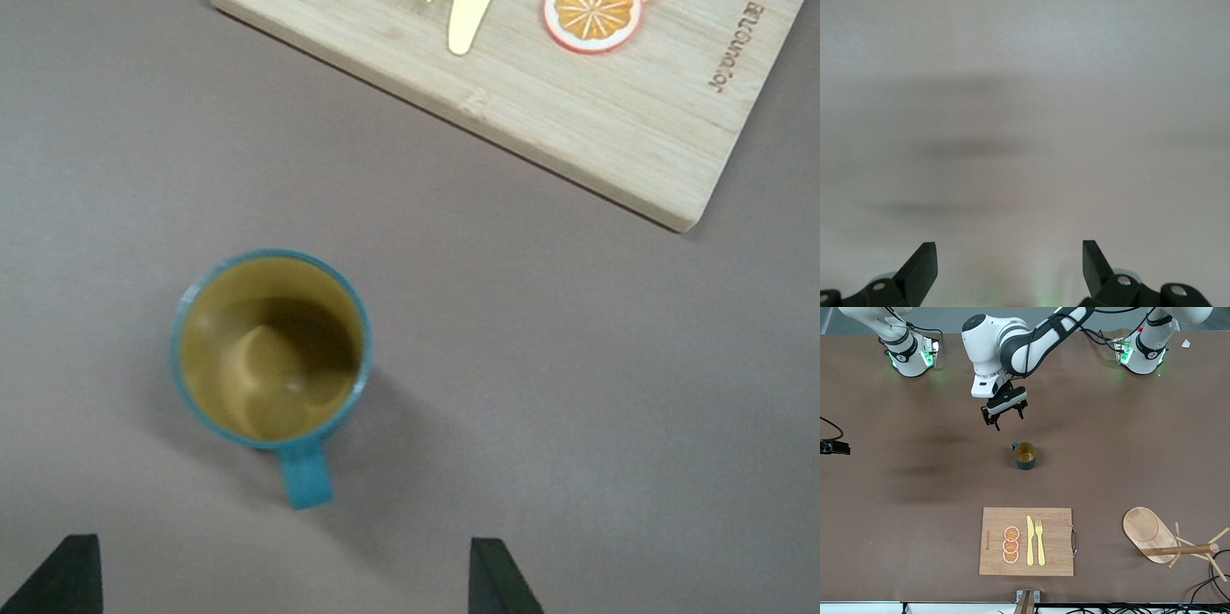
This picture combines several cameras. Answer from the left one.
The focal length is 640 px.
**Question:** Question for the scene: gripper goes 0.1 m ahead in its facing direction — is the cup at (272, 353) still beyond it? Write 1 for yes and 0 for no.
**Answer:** 1

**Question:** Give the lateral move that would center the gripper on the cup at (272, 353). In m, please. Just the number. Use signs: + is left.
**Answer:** 0.019

